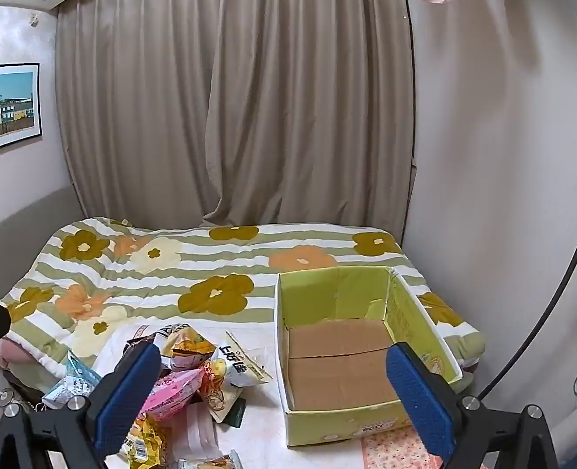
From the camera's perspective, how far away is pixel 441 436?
0.056 metres

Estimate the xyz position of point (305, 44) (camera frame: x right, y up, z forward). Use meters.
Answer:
(0.107, 1.035, 1.188)

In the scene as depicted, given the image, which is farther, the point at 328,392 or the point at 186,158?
the point at 186,158

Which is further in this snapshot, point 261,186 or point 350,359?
point 261,186

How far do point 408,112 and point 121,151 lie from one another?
5.739 feet

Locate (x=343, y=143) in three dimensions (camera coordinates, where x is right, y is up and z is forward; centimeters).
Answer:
(31.8, 52.7, 146.6)

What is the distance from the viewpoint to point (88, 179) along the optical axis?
4.655 feet

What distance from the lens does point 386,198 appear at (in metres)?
1.542

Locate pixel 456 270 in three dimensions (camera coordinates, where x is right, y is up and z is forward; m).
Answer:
(0.752, -0.138, 1.021)

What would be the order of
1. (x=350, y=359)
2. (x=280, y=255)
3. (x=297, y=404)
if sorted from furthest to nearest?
(x=280, y=255), (x=350, y=359), (x=297, y=404)

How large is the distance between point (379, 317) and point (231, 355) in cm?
34.2

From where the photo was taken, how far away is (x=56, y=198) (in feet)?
3.886

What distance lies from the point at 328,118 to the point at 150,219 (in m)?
1.284

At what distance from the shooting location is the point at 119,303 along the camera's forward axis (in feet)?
2.828

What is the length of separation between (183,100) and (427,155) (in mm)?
1364

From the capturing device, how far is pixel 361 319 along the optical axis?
55.1cm

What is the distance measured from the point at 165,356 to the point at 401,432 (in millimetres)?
388

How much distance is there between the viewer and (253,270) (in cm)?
110.1

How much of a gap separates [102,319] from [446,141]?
64.05 inches

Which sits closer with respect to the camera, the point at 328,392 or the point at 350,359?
the point at 328,392

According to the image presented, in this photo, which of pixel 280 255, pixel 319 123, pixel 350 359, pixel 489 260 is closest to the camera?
pixel 350 359

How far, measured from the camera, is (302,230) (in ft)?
4.587

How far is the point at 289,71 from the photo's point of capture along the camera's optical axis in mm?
1294
